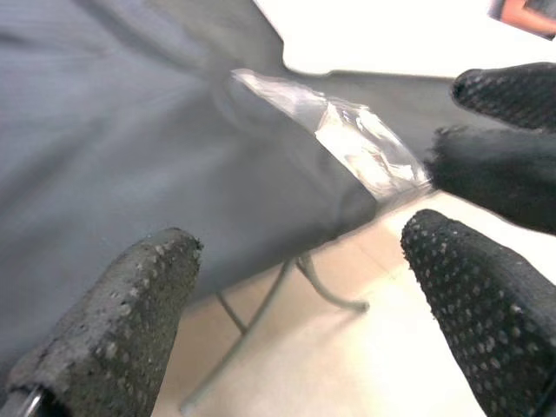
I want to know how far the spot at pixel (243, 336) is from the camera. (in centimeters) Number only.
77.9

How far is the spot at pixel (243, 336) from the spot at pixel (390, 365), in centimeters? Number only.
35.6

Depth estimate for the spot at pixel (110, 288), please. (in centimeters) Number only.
6.6

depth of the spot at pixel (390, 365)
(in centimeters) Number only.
83.2

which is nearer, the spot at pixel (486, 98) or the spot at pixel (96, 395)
spot at pixel (96, 395)

